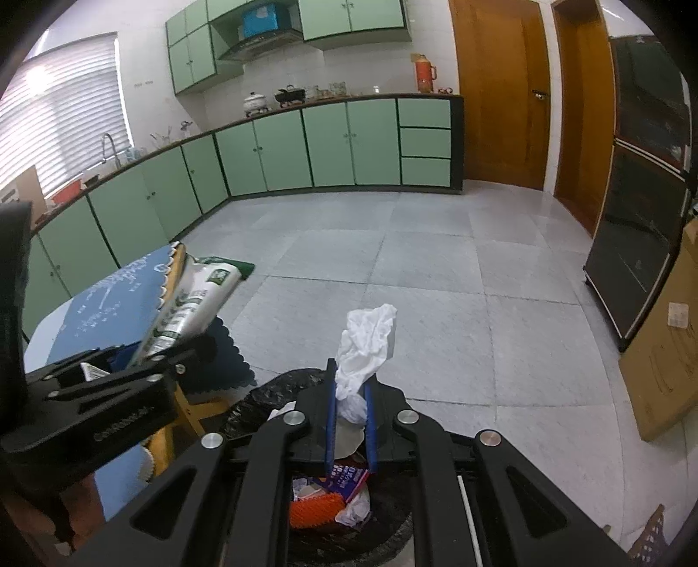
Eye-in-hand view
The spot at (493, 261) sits 1.15 metres from the camera.
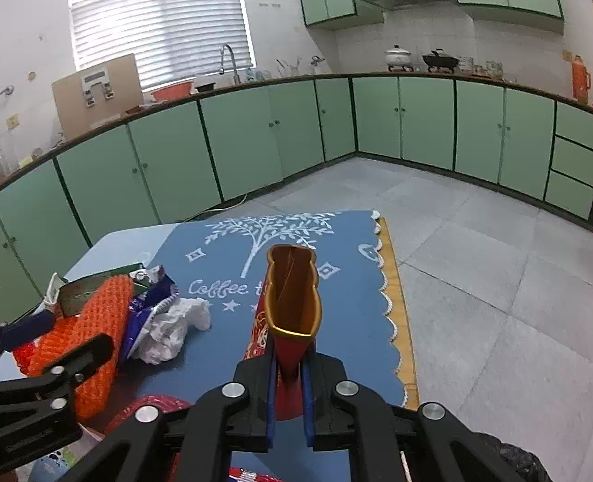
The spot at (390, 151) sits 2.21 metres from the camera.
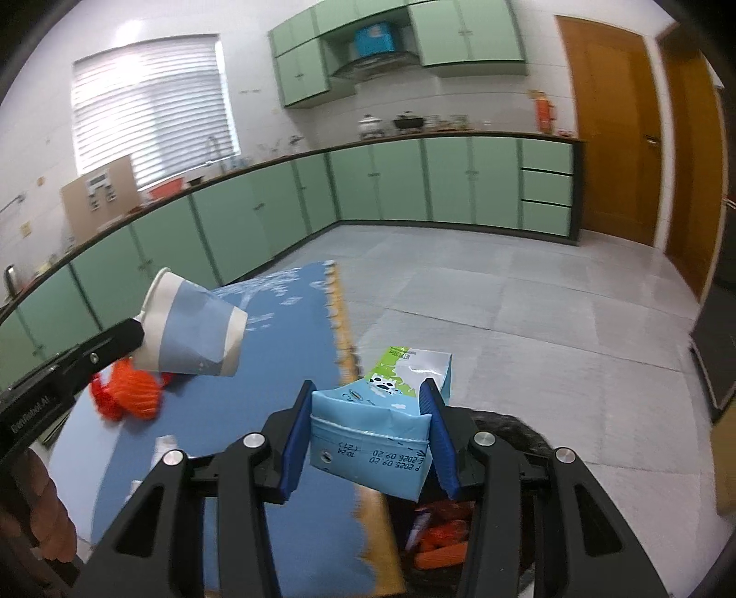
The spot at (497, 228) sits 1.92 metres from the camera.
